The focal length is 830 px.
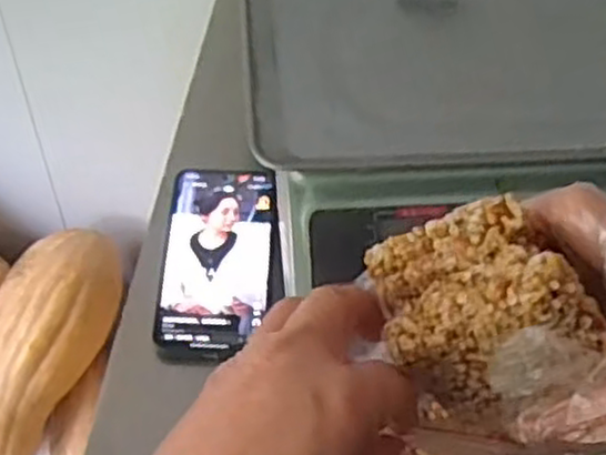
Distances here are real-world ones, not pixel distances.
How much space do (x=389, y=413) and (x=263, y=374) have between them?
0.041m

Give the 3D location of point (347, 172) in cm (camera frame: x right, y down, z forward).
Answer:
(2.8, -3.4, 52.4)

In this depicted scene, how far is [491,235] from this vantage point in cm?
28.8

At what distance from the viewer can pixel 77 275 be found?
3.758 ft

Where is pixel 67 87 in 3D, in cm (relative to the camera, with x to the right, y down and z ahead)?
(-31.2, -18.6, 109.0)

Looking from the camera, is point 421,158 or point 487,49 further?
point 487,49

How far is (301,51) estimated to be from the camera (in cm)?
57.6

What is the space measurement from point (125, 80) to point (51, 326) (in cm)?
35.5

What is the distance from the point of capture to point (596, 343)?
27.1 cm

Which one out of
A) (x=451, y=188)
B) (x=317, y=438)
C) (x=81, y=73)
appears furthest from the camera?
(x=81, y=73)

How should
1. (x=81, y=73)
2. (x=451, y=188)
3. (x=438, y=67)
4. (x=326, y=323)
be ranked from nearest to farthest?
(x=326, y=323) < (x=451, y=188) < (x=438, y=67) < (x=81, y=73)

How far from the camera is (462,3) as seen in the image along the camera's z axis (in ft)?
2.070

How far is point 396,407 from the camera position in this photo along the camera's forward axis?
0.855ft

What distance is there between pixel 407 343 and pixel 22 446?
976 millimetres

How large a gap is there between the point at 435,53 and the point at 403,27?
0.033 metres

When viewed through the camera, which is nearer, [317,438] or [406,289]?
[317,438]

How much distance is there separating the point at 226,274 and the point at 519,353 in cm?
36.2

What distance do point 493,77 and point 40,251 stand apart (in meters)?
0.780

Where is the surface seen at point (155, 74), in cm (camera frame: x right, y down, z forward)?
(-19.4, -20.1, 109.3)

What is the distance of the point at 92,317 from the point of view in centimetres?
115.8

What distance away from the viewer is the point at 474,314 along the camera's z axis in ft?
0.872

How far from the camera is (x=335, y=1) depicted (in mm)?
616

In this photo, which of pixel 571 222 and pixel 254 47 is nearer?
pixel 571 222
